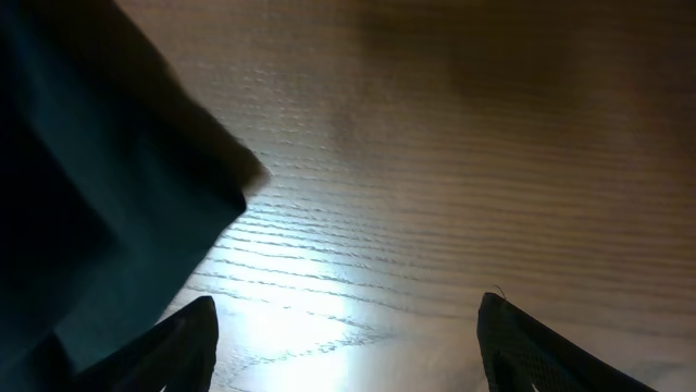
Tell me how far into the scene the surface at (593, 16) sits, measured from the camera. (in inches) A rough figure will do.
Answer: ~6 in
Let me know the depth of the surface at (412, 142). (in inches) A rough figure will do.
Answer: ~7 in
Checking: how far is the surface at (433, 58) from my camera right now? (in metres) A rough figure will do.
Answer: ~0.16 m
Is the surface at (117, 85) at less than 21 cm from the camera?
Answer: yes
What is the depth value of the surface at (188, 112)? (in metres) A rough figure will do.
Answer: ~0.17 m
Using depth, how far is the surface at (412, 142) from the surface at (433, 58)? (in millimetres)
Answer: ~39 mm
